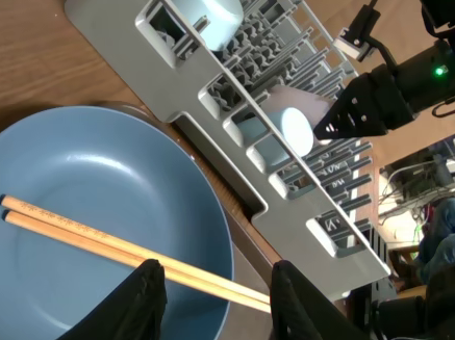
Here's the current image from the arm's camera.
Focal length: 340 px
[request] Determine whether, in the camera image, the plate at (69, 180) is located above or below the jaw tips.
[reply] In the camera image, the plate at (69, 180) is above the jaw tips.
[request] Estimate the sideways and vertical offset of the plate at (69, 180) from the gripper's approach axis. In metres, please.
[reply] To line the gripper up with the plate at (69, 180) in its own frame, it should move 0.117 meters left and 0.062 meters down.
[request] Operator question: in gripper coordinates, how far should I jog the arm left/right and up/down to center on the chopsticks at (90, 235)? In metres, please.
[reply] The gripper should go 0.088 meters left and 0.081 meters down.
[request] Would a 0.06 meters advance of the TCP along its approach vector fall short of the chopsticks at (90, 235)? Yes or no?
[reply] yes
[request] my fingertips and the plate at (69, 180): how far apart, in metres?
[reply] 0.210 meters away.
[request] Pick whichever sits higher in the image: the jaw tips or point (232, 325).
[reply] The jaw tips are higher in the image.
